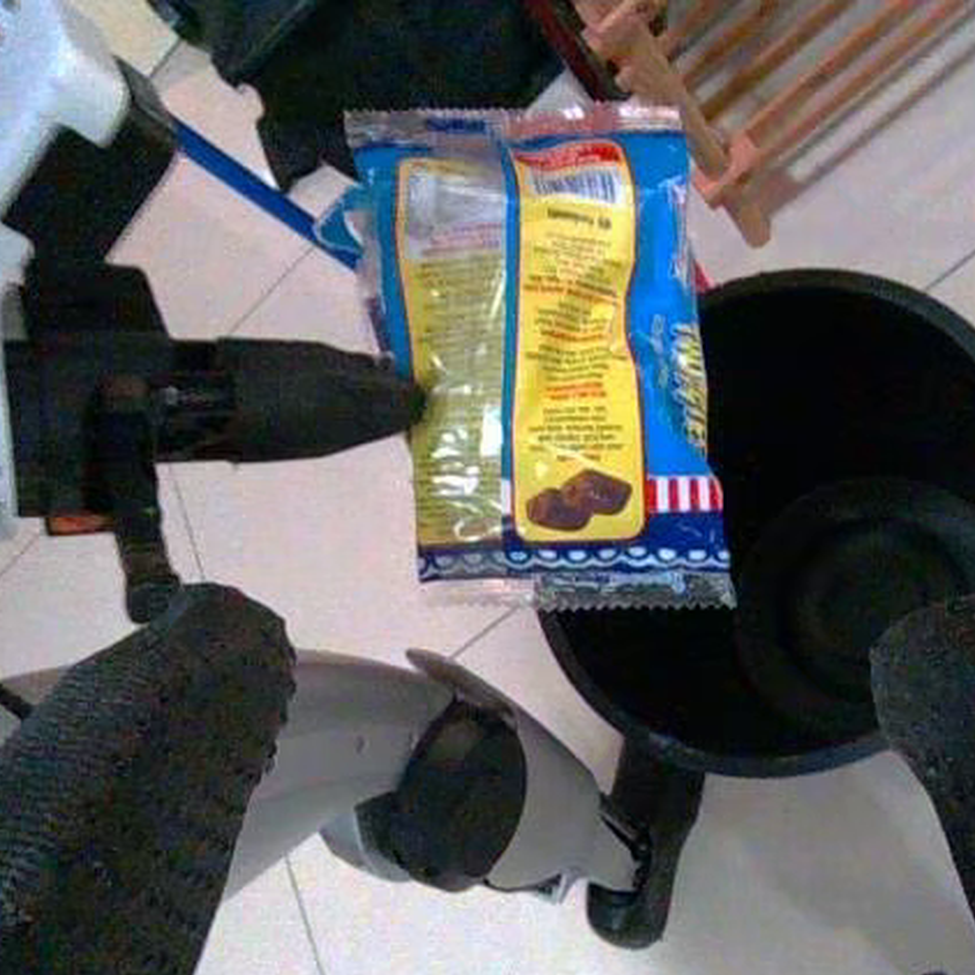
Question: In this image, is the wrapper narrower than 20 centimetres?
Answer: yep

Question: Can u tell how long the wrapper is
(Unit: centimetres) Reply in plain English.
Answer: The actual length of the wrapper is close to 14.7 centimetres.

